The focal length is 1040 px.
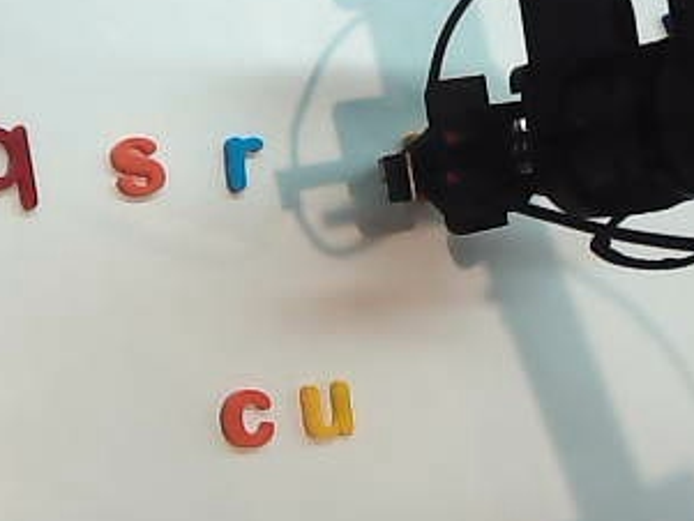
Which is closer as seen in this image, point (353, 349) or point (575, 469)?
point (353, 349)

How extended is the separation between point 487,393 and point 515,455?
1.28 inches

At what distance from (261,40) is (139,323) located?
0.139 metres

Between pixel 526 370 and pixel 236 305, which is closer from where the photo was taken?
pixel 236 305

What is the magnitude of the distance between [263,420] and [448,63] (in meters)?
0.199

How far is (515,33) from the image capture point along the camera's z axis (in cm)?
53.7

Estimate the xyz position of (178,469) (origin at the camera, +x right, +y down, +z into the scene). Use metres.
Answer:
(-0.067, 0.083, 0.411)

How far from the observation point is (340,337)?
18.02 inches

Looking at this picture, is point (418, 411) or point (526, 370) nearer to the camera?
point (418, 411)

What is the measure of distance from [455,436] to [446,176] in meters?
0.144

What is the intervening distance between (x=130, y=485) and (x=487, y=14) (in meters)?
0.291

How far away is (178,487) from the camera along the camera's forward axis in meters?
0.410

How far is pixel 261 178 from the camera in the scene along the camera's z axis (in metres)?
0.450

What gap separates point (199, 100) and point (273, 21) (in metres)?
0.054

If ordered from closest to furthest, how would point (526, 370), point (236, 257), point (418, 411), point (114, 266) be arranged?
point (114, 266) → point (236, 257) → point (418, 411) → point (526, 370)

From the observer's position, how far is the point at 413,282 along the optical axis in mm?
482

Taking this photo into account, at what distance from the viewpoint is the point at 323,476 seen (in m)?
0.443

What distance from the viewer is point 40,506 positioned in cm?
38.2

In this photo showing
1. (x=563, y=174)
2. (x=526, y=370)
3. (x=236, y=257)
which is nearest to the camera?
(x=563, y=174)

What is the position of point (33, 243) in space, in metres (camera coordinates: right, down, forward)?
(-0.120, -0.007, 0.395)

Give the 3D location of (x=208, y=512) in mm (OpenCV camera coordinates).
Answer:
(-55, 101, 414)

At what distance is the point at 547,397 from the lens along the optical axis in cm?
51.3

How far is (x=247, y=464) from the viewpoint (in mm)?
427
